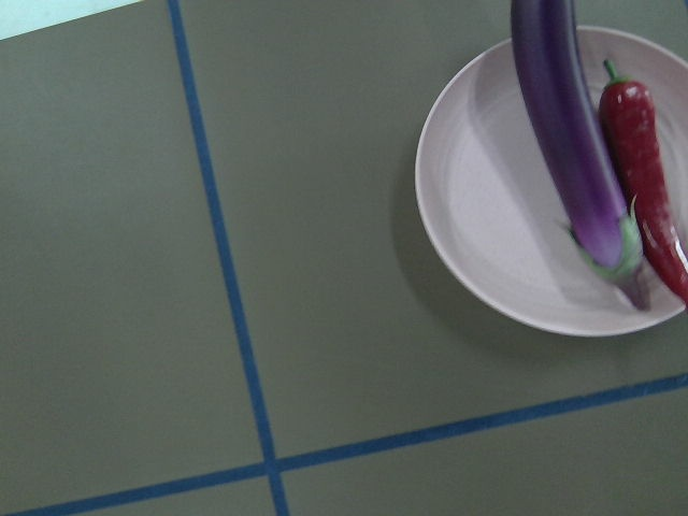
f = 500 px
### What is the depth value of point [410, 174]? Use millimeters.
387 millimeters

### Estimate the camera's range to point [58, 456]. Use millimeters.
374 millimeters

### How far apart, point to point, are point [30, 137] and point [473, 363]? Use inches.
15.7 inches

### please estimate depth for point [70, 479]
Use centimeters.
37.2 centimeters

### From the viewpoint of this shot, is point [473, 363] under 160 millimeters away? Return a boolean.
false

